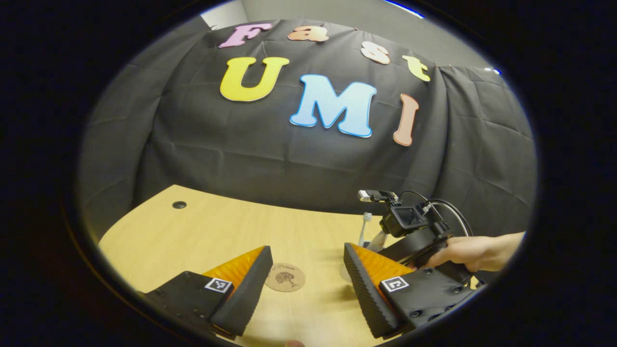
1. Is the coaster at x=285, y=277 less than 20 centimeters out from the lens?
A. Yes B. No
B
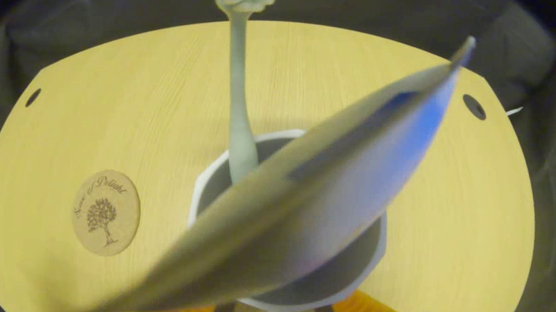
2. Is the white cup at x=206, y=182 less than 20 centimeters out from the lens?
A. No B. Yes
B
